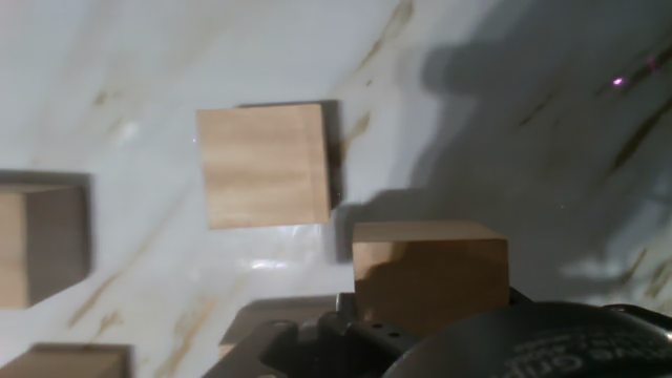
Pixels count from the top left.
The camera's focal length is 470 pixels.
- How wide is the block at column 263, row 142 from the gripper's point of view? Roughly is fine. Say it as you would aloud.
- six centimetres
